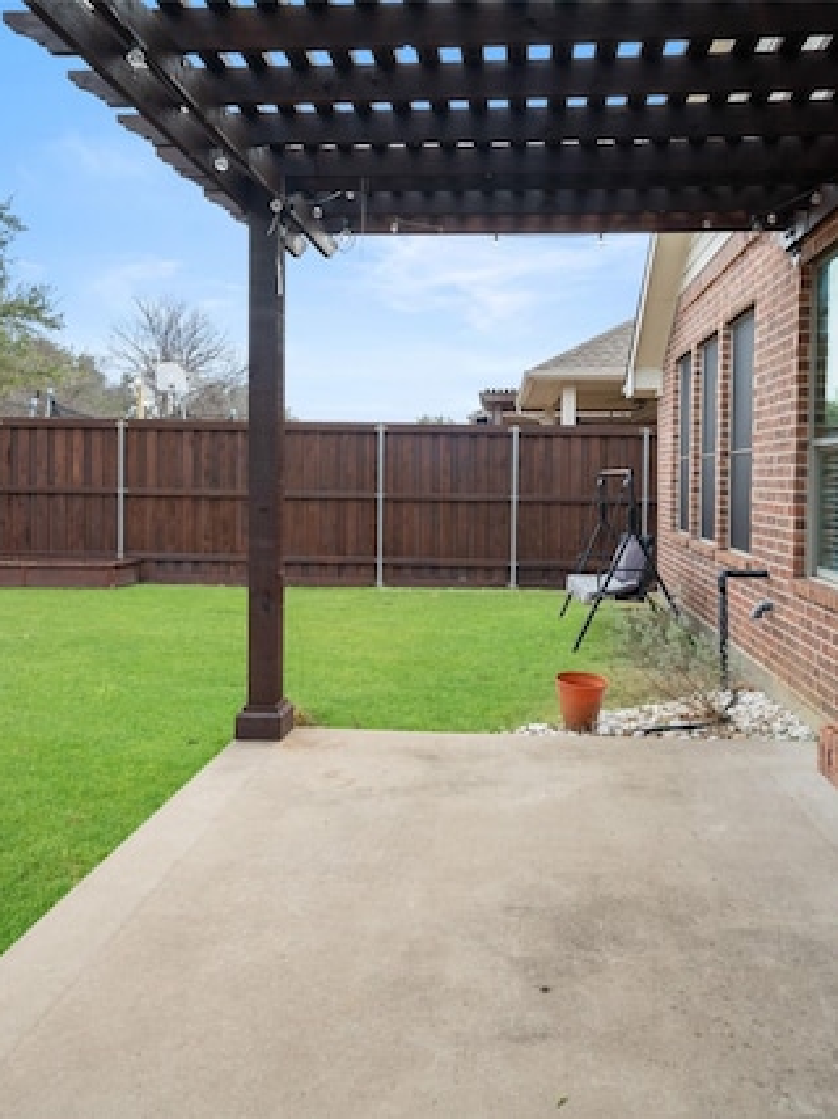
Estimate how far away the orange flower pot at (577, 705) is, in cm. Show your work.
Opposite edges: (581, 670), (581, 733)
Physical span ~ 30.3 cm
Span in pixels = 733 - 670 = 63 px
Focal length ~ 1010 px
Depth = focal length * physical span / span in pixels = 1010 * 30.3 / 63 = 485.8 cm
